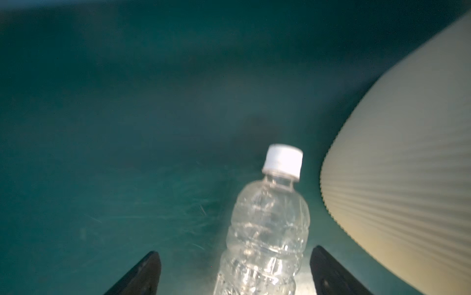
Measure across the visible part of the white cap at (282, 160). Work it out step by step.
Actual size ≈ 3.0 cm
Edges: (266, 157), (301, 165)
Apparent size = √((301 - 266)² + (165 - 157)²) = 36 px
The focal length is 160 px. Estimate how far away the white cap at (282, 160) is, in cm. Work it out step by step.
Depth = focal length × actual size / apparent size = 160 × 3.0 / 36 = 13.3 cm
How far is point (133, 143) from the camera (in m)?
0.17
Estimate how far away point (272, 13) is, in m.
0.18
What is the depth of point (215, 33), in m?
0.18
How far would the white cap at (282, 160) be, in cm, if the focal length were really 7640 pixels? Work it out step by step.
Depth = focal length × actual size / apparent size = 7640 × 3.0 / 36 = 636.7 cm
